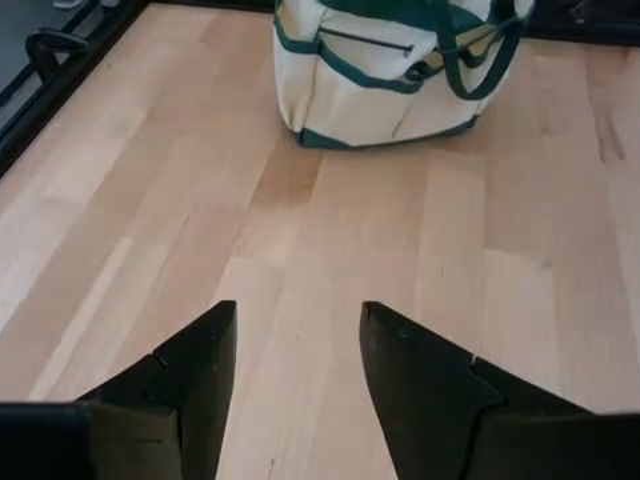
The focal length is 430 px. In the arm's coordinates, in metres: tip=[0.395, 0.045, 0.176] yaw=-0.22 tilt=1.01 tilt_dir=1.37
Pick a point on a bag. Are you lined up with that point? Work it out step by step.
Bag: at (391, 66)
Spot straight below the gripper: (288, 466)
Error right in the picture ≈ 0.084 m
Error up in the picture ≈ 0.239 m
Picture right, in the arm's axes = (cos(yaw), sin(yaw)) = (cos(-0.22), sin(-0.22)) = (0.976, -0.218)
Picture up, in the arm's axes = (-sin(yaw), cos(yaw)) = (0.218, 0.976)
Move = error right × picture right + error up × picture up = 0.084 × (0.976, -0.218) + 0.239 × (0.218, 0.976) = (0.134, 0.215) m
Target = tip + move = (0.395, 0.045) + (0.134, 0.215) = (0.529, 0.260) m
Distance to move = √(0.134² + 0.215²) = 0.253 m
Lined up (within 0.02 m)? 0.253 ≥ 0.02, so no
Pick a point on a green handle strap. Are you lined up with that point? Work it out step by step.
Green handle strap: at (447, 40)
Spot straight below the gripper: (288, 466)
Error right in the picture ≈ 0.116 m
Error up in the picture ≈ 0.232 m
Picture right, in the arm's axes = (cos(yaw), sin(yaw)) = (cos(-0.22), sin(-0.22)) = (0.976, -0.218)
Picture up, in the arm's axes = (-sin(yaw), cos(yaw)) = (0.218, 0.976)
Move = error right × picture right + error up × picture up = 0.116 × (0.976, -0.218) + 0.232 × (0.218, 0.976) = (0.164, 0.201) m
Target = tip + move = (0.395, 0.045) + (0.164, 0.201) = (0.559, 0.246) m
Distance to move = √(0.164² + 0.201²) = 0.259 m
Lined up (within 0.02 m)? 0.259 ≥ 0.02, so no
